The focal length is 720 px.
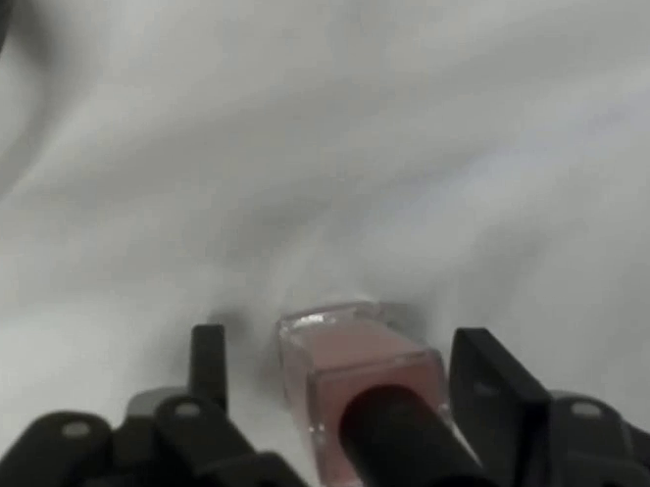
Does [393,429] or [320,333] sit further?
[320,333]

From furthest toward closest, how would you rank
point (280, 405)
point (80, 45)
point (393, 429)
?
1. point (280, 405)
2. point (80, 45)
3. point (393, 429)

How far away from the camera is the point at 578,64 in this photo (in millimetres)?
180

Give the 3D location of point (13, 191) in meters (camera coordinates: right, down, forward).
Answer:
(-0.074, -0.013, 0.163)

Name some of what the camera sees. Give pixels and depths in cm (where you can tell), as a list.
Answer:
- small clear bottle (354, 344)
- tall black cap (413, 461): 12.8 cm

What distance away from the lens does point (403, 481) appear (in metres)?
0.12

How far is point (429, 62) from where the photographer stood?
0.572 ft

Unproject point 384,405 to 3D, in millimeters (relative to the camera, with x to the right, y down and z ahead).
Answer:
(11, 32, 142)

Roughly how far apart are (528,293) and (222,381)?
0.09 meters

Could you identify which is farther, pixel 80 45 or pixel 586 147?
pixel 586 147

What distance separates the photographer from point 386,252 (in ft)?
0.59

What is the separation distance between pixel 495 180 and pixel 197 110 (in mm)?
73

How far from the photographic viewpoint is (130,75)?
6.46 inches

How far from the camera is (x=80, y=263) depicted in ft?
0.55

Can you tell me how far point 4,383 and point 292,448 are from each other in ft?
0.25

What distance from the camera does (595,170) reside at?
185mm

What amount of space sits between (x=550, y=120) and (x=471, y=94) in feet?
0.07

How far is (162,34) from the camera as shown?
0.16m
